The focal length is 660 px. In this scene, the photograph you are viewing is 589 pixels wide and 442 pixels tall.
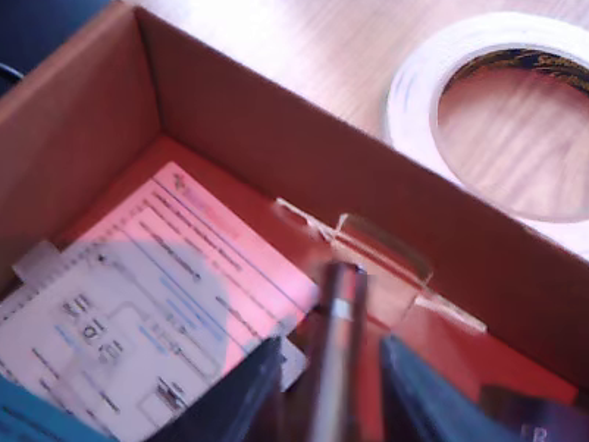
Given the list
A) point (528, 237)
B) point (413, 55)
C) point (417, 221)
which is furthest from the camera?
point (413, 55)

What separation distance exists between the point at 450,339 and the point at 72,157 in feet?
0.441

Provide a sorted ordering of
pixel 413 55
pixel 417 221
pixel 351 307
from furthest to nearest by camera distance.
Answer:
1. pixel 413 55
2. pixel 351 307
3. pixel 417 221

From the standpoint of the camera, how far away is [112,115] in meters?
0.213

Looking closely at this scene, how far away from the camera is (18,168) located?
0.621 ft

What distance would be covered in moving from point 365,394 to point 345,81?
0.126 meters

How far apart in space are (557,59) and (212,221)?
0.506 ft

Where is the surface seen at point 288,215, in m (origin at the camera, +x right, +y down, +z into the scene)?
(-0.002, -0.002, 0.235)

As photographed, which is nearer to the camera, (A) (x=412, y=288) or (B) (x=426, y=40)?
(A) (x=412, y=288)

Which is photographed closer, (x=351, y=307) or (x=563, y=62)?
(x=351, y=307)

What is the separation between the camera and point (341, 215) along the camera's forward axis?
0.220 meters

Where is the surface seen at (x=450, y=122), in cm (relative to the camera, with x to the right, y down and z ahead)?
(6.2, -3.9, 26.1)

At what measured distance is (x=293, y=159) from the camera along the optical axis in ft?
0.687

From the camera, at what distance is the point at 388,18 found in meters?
0.284

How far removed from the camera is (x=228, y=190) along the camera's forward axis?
0.238 meters

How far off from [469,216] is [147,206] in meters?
0.112

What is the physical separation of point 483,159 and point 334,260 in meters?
0.074

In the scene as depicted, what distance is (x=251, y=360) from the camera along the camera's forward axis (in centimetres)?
11.9

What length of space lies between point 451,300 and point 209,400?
13.4cm

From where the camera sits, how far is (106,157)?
0.225 meters

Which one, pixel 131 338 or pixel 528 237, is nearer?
pixel 528 237

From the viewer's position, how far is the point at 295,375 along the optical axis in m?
0.208

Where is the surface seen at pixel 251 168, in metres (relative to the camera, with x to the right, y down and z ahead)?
(-0.015, -0.018, 0.230)
